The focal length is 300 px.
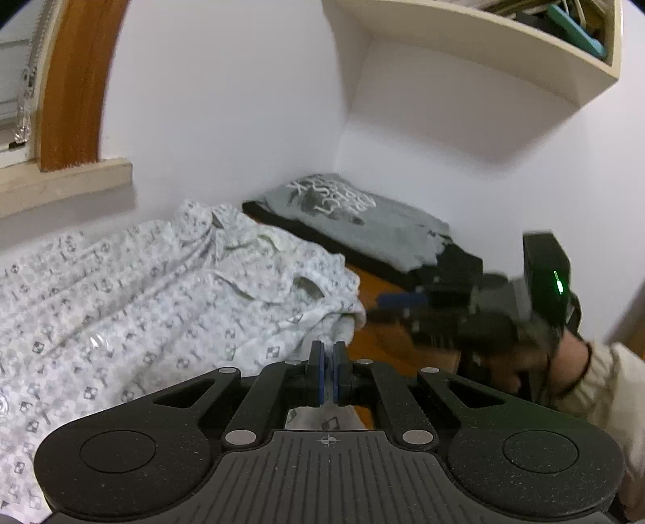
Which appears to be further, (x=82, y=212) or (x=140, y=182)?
(x=140, y=182)

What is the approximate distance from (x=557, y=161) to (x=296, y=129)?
0.592 m

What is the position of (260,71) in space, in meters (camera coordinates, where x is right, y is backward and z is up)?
(-0.112, -0.405, 0.333)

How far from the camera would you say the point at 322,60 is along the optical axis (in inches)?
20.27

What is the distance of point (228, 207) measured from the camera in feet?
1.485

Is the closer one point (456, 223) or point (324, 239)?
point (324, 239)

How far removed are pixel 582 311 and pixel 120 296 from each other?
916 millimetres

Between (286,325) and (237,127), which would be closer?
(286,325)

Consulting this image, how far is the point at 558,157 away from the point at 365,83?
0.503m

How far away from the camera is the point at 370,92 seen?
653mm

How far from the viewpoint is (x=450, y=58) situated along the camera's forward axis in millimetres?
536

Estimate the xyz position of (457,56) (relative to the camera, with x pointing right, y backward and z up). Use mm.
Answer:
(303, -527, 513)

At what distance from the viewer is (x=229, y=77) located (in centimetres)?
36.6

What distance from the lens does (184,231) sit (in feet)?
1.145

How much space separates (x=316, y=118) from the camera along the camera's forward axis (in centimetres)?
60.3

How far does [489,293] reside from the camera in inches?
10.54

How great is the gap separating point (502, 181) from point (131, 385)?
2.442 feet
